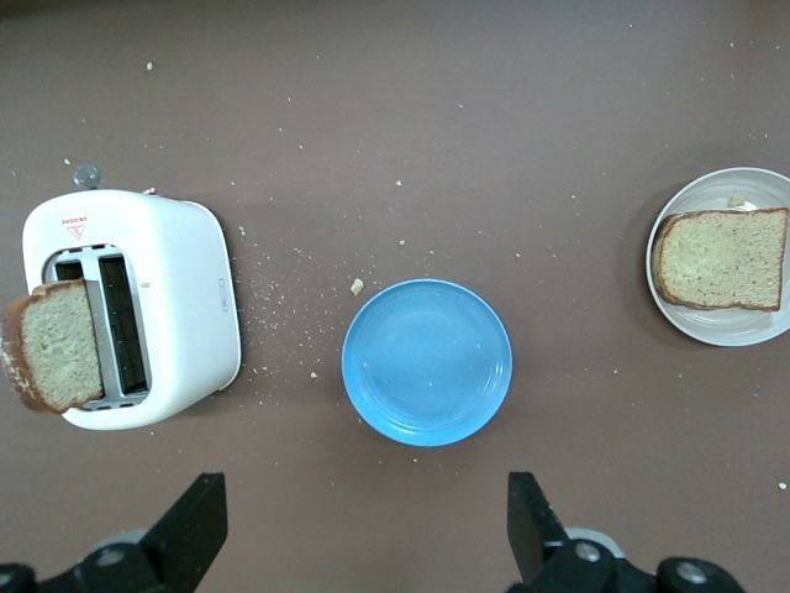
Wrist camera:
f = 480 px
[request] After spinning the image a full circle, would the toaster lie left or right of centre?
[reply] left
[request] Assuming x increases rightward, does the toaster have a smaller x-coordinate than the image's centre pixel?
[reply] yes
